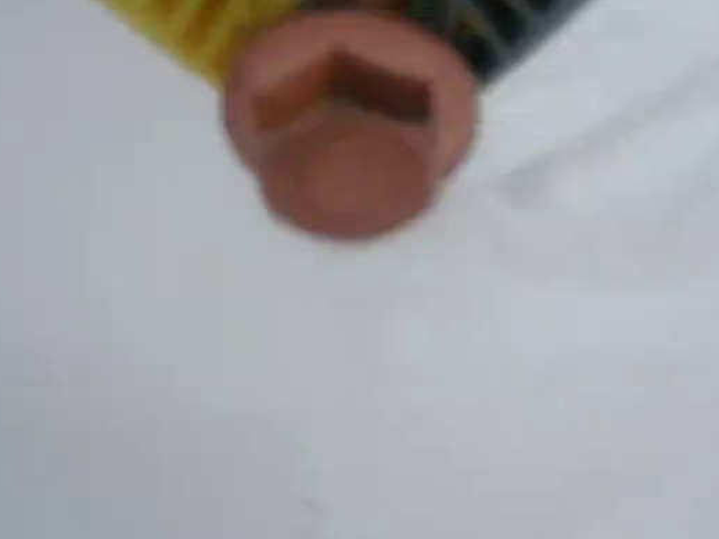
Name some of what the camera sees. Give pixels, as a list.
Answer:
- copper bolt (349, 129)

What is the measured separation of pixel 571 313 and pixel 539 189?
4.5 cm

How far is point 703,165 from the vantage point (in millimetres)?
190

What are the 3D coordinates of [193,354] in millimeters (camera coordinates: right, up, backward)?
(-57, -29, -218)

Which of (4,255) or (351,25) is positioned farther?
(4,255)

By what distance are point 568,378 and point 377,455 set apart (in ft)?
0.243

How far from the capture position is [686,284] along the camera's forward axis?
20.5 cm

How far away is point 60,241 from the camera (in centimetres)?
20.2

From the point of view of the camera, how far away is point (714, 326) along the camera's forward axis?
0.211m

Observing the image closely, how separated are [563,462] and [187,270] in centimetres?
15.1

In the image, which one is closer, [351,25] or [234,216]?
[351,25]

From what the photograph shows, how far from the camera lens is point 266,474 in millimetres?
239

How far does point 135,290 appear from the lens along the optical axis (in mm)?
209

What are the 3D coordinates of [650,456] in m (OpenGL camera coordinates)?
(0.106, -0.068, -0.233)

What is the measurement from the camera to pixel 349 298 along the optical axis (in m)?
0.209

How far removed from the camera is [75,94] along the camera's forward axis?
0.184 m

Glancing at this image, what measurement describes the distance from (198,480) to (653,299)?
17.4 cm

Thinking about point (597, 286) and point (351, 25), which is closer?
point (351, 25)
